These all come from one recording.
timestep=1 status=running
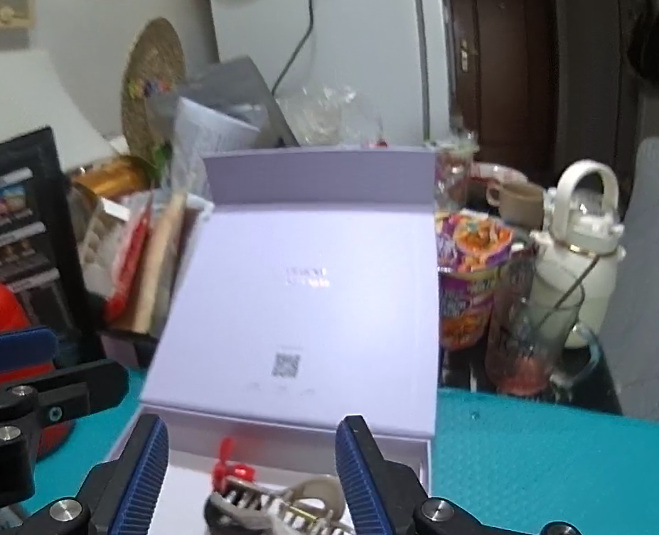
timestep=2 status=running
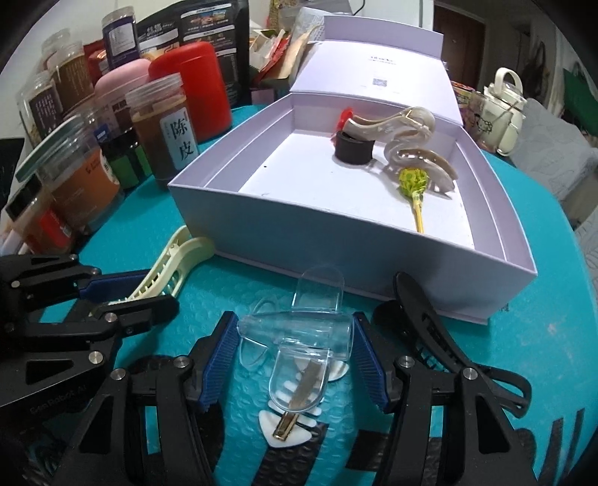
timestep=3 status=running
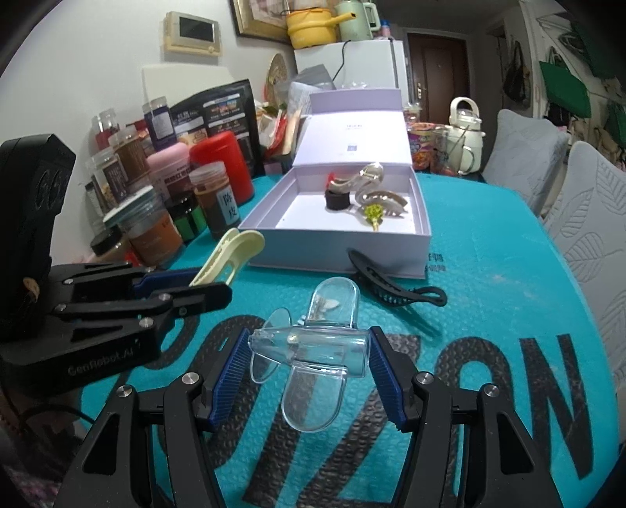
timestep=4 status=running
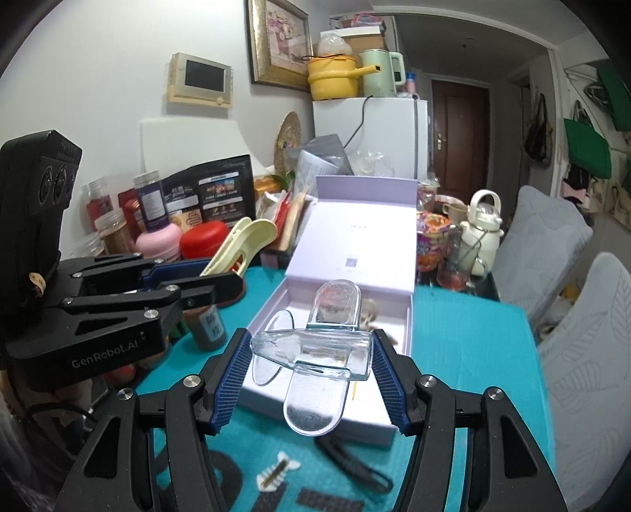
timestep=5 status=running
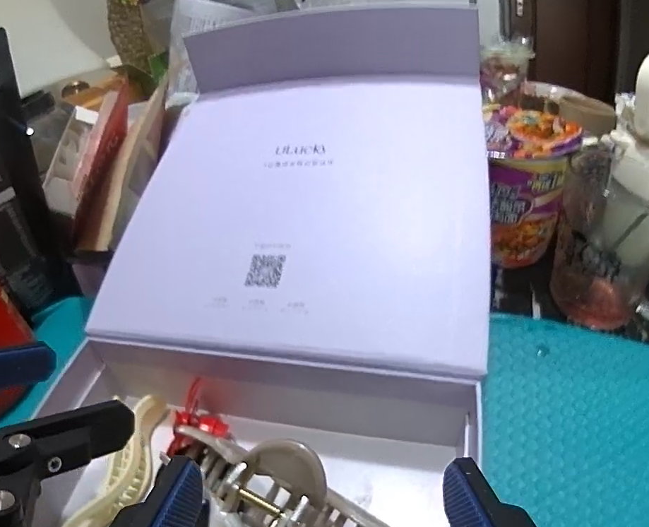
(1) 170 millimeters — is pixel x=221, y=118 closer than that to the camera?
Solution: nope
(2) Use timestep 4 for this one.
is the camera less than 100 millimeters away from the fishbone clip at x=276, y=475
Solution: nope
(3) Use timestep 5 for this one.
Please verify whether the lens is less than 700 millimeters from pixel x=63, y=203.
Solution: yep
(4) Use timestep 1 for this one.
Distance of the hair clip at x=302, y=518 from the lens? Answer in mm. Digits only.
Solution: 222
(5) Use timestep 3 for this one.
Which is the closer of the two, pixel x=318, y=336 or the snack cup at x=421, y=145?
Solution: pixel x=318, y=336
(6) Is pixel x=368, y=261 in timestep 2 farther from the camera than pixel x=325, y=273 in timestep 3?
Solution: nope
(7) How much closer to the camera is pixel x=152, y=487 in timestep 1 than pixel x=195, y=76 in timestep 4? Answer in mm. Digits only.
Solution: 348
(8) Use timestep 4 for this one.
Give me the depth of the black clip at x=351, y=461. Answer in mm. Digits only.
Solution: 192
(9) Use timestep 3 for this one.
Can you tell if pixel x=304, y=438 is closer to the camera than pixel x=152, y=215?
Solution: yep
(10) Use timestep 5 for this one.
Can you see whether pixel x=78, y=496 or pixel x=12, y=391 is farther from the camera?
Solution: pixel x=12, y=391
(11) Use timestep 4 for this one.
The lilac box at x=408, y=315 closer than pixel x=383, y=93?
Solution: yep
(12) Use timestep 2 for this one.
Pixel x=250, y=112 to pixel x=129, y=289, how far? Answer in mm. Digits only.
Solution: 337
